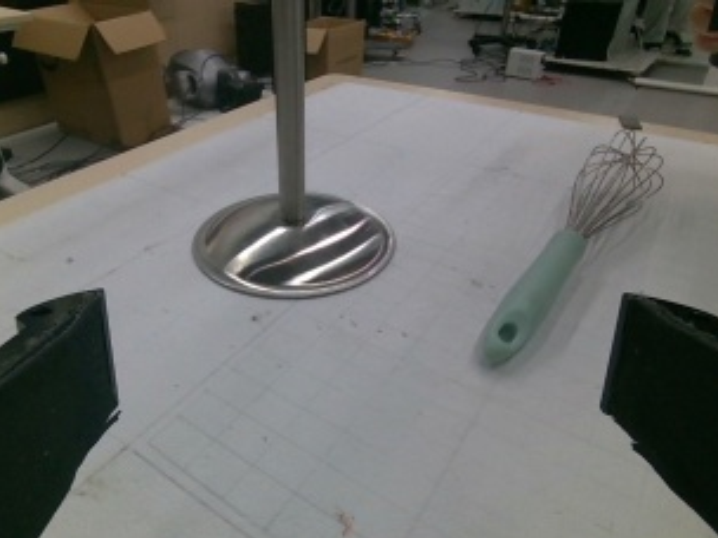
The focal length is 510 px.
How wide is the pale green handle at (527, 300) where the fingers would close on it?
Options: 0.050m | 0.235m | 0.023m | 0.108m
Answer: 0.023m
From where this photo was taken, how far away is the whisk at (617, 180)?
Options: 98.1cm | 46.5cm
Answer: 46.5cm
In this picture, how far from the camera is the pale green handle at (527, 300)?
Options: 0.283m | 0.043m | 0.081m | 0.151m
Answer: 0.283m
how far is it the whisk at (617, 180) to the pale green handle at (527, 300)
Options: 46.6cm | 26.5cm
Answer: 26.5cm
